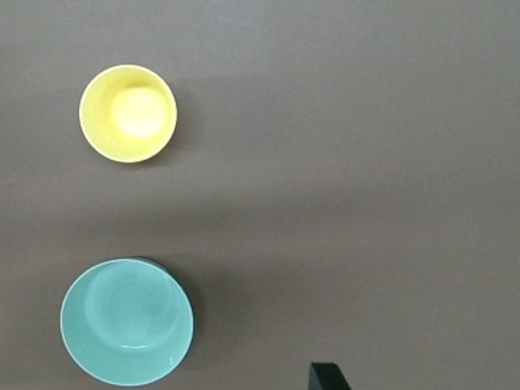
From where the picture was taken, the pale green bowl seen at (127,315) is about 21.5 inches away.
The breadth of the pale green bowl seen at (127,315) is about 4.8 inches.
